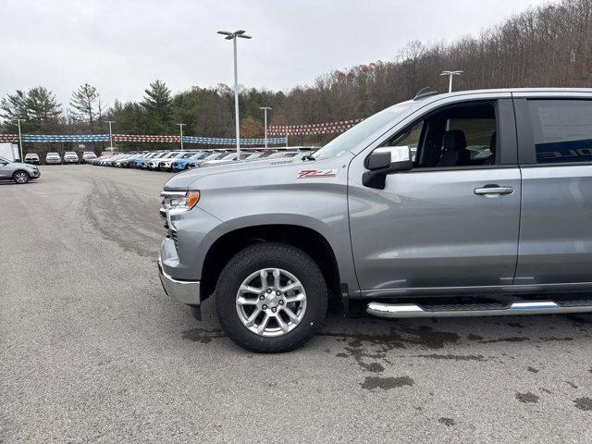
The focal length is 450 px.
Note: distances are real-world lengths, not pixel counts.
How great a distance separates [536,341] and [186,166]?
94.4 ft

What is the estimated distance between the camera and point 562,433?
252 cm

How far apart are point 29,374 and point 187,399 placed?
125cm

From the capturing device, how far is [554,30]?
50438mm

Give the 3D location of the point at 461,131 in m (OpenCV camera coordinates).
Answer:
(1.49, -0.82, 4.05)

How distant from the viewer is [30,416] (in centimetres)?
271

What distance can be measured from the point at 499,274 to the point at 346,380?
1.43 m

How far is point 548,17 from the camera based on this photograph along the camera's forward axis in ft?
170

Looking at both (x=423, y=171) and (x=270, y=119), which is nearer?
(x=423, y=171)

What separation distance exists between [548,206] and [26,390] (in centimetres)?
392

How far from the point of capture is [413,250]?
11.0ft

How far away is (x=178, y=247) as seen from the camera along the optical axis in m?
3.42

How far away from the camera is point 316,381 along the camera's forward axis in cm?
311

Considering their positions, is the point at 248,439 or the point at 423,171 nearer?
the point at 248,439

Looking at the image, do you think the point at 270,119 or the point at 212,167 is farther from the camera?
the point at 270,119

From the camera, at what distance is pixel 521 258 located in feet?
11.1

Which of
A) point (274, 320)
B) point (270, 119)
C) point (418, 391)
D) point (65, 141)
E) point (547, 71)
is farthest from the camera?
point (270, 119)

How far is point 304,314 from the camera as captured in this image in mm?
3443

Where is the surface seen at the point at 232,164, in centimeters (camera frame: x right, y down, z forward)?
(-58, -53, 407)

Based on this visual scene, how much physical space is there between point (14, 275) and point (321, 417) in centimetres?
490

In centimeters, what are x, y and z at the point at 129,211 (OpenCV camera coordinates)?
(-432, -28, 1165)

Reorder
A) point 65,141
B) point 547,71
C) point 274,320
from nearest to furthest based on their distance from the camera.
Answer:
1. point 274,320
2. point 547,71
3. point 65,141

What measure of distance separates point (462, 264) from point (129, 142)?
82.9m
